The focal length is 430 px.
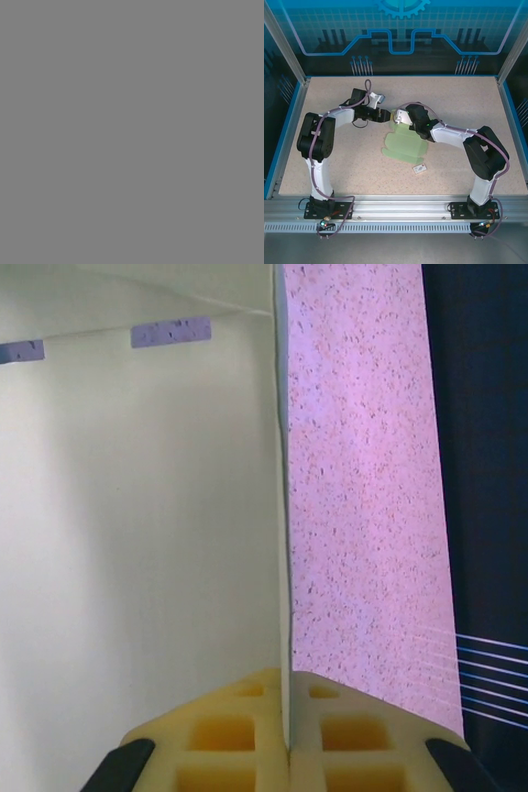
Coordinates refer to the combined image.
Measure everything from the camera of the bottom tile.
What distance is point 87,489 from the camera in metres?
0.162

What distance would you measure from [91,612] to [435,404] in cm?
35.0

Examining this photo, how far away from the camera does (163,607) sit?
0.591 ft

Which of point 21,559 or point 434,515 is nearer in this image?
point 21,559

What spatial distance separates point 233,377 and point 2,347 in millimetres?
91

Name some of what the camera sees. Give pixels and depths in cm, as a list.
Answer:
- paper box (116, 539): 16.8 cm

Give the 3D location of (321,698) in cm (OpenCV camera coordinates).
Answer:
(1.0, 3.0, 7.6)

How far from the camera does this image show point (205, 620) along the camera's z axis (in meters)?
0.191

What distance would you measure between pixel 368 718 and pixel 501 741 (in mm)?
560

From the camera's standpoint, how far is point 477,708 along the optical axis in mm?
506

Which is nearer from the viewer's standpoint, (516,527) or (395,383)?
(395,383)

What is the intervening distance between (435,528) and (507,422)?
111 mm

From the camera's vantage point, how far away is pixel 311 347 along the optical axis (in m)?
0.245

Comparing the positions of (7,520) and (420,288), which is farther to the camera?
(420,288)

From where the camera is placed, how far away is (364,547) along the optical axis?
302 millimetres

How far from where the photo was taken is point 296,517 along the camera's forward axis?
0.244 meters

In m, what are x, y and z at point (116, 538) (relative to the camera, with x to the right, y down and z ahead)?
(-0.057, 0.004, 0.168)

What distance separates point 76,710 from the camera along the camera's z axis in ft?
0.540
